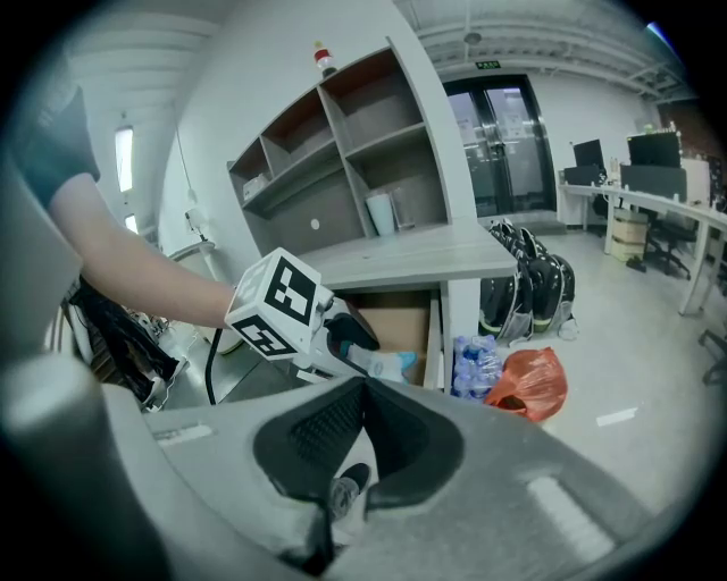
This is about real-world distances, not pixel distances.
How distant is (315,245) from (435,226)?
573 mm

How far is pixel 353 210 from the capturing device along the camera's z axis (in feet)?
2.114

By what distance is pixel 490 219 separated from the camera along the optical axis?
7.793 ft

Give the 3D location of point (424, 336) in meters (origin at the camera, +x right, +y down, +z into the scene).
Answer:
(0.102, 0.080, 0.292)

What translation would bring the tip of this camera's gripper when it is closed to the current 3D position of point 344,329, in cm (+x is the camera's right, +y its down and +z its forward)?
(-2.8, 0.8, 16.1)

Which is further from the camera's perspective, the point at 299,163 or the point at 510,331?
the point at 510,331

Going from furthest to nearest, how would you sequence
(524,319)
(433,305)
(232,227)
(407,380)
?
1. (232,227)
2. (524,319)
3. (433,305)
4. (407,380)

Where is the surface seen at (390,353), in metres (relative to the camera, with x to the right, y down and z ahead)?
(0.040, 0.106, 0.281)

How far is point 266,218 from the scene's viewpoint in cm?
82.8

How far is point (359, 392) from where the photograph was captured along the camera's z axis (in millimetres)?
99

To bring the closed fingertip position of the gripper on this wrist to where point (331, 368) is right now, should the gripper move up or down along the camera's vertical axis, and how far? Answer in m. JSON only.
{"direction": "down", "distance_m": 0.042}

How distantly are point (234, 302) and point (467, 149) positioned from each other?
3517 millimetres

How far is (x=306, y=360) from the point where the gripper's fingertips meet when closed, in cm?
9.6

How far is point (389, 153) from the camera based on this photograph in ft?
1.586

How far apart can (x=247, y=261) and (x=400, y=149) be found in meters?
1.223

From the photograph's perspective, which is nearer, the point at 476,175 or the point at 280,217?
the point at 280,217

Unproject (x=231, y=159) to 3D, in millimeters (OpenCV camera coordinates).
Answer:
(-806, -788, 713)

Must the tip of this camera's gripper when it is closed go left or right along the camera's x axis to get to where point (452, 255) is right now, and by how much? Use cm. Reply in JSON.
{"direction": "right", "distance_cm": 12.6}

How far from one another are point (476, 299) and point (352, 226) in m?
0.582

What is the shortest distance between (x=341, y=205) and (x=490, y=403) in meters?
0.937

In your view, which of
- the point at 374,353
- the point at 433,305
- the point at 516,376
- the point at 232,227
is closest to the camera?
the point at 433,305

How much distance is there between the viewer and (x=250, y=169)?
26.85 inches

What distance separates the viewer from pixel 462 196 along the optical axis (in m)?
0.474

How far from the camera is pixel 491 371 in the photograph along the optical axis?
50.0 centimetres

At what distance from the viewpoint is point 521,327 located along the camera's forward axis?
2.368 feet

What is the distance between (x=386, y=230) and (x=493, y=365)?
0.615 meters
